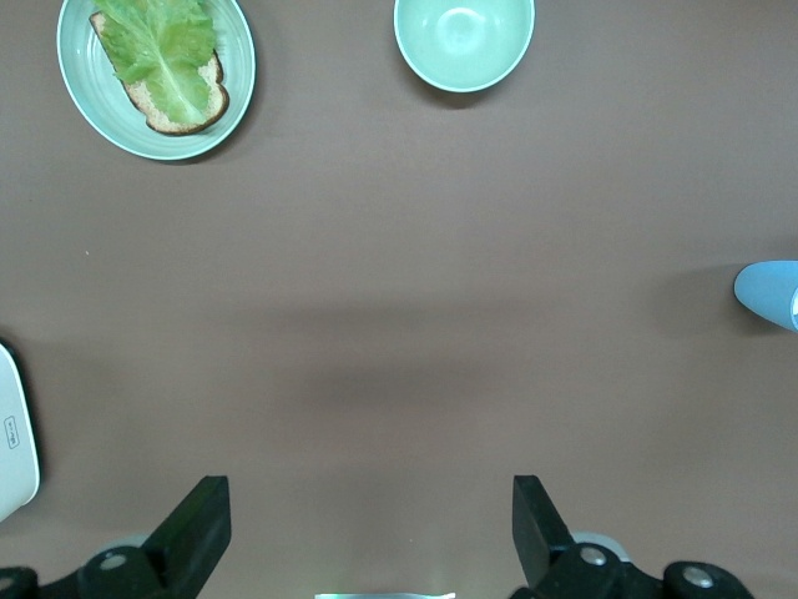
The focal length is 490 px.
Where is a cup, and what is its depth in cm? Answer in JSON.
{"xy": [766, 286], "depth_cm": 52.2}
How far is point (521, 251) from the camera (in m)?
0.566
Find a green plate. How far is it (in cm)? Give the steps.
Position in the image: (461, 44)
Endpoints: (399, 46), (528, 46)
Apparent size = 528 - 399 = 129 px
Real size ≈ 12.9 cm
Depth = focal length * real size / apparent size = 490 * 12.9 / 129 = 49.0 cm
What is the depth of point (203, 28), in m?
0.488
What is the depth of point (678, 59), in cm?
52.0
